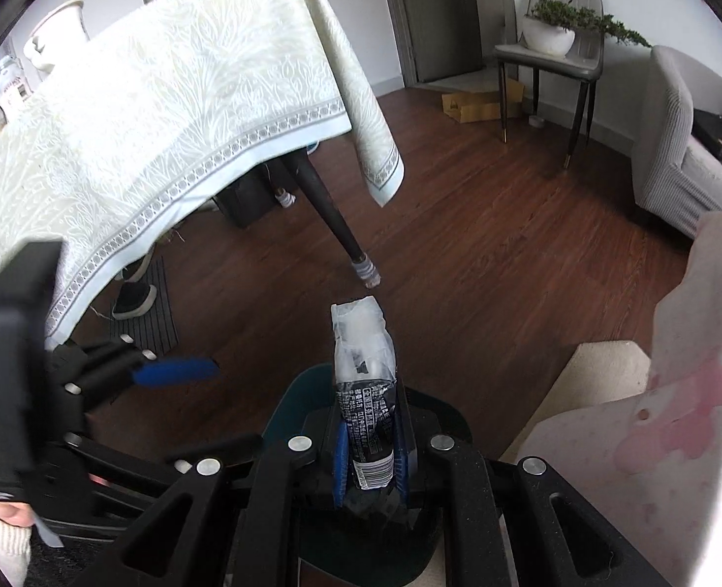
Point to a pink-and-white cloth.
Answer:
(691, 418)

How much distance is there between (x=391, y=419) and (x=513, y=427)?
53.3cm

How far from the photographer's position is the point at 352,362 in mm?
94

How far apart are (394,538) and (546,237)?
32.78 inches

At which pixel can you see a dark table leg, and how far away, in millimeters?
[332, 221], 610 millimeters

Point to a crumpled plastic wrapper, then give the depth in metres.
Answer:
(366, 393), 0.089 metres

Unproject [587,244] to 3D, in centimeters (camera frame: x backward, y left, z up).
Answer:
(-69.5, -65.7, 15.3)

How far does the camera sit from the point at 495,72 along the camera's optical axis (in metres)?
1.879

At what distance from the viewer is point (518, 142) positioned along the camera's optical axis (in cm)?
107.6

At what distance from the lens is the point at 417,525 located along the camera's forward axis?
0.406 m

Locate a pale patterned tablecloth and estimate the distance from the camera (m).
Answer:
(174,122), 0.263 m

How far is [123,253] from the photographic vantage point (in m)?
0.301

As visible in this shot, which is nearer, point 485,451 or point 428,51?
point 485,451

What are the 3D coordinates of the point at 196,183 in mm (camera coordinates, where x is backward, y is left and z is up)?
(-324, 207, 139)

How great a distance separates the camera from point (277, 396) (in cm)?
64.9

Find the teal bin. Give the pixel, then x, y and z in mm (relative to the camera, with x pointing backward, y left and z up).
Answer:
[283,408], at (-333, 93, -135)

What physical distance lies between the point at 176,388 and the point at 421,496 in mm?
884

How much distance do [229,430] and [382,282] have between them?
1.753 ft

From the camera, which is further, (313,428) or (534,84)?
(534,84)

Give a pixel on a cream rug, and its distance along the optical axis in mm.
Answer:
[598,378], 471 mm

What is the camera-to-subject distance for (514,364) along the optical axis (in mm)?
567

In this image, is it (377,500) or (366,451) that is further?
(377,500)

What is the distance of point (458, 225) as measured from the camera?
0.839m
